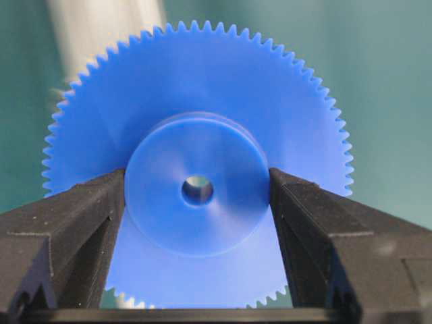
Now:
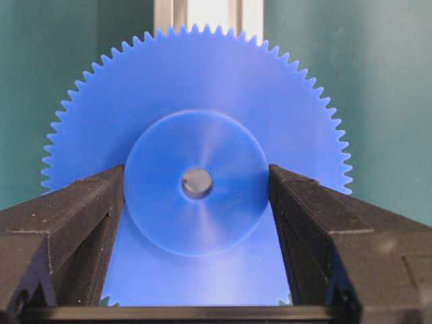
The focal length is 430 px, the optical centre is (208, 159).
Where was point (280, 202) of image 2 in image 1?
on the gripper
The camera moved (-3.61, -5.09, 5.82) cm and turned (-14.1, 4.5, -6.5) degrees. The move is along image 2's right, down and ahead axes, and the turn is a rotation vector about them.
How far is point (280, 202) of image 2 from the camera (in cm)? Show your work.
Same point in image 1: it moves with the camera, so can't triangulate
Depth by eye ≈ 13.0 cm
